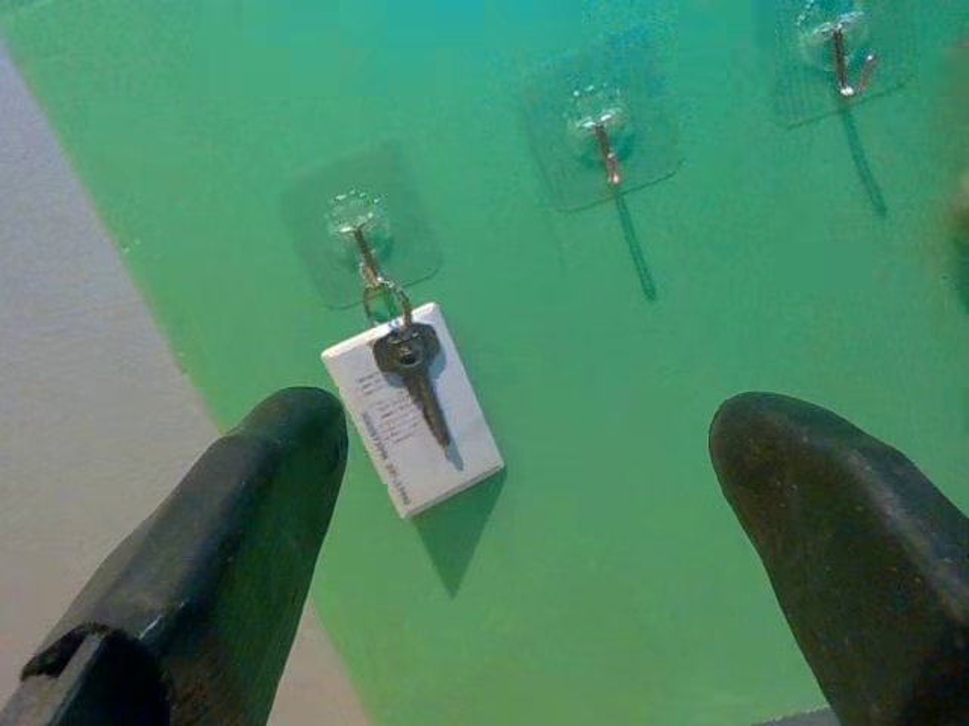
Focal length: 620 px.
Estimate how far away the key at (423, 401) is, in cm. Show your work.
Actual span ≈ 5.1 cm
Endpoints: (400, 330), (437, 442)
Span in the image = √((437 - 400)² + (442 - 330)²) = 118 px
Distance = focal length × actual span / span in the image = 620 × 5.1 / 118 = 26.8 cm
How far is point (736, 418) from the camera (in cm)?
9.5
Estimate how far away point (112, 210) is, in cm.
23.8
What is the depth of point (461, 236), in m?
0.24
